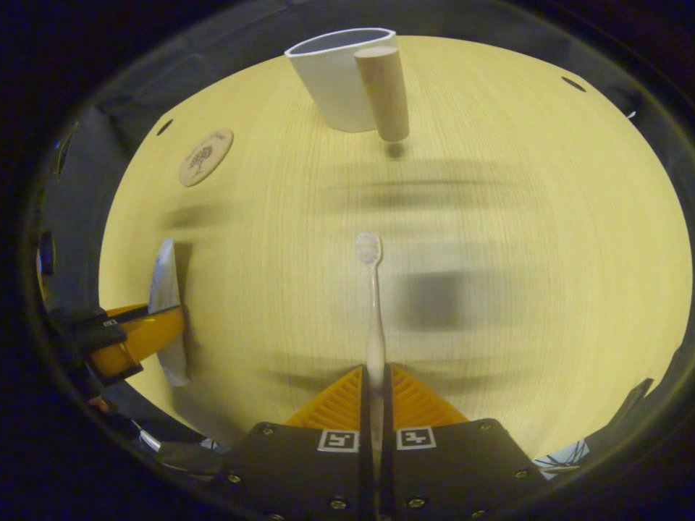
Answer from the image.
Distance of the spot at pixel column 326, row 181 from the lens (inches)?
I'd estimate 6.6 in.
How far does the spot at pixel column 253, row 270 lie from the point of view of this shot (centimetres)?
The depth is 17.3 cm.
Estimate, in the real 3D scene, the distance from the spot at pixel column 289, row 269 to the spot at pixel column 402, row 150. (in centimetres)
approx 13.2 cm
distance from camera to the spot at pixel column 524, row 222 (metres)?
Around 0.126 m.
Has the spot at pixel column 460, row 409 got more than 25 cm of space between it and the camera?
Nope.
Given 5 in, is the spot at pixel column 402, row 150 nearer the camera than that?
Nope.
